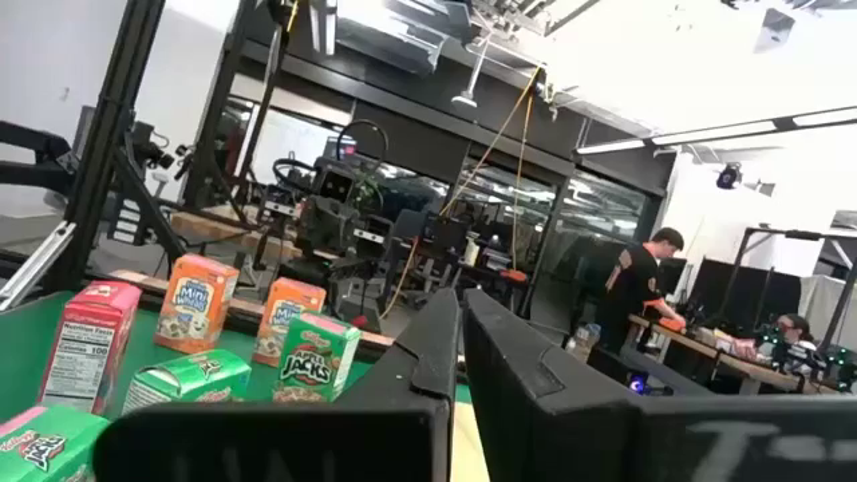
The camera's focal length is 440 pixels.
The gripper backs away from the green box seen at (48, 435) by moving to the right.
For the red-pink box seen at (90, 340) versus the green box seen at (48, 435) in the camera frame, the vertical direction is up.
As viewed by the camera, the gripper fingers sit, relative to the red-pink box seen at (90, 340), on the right.
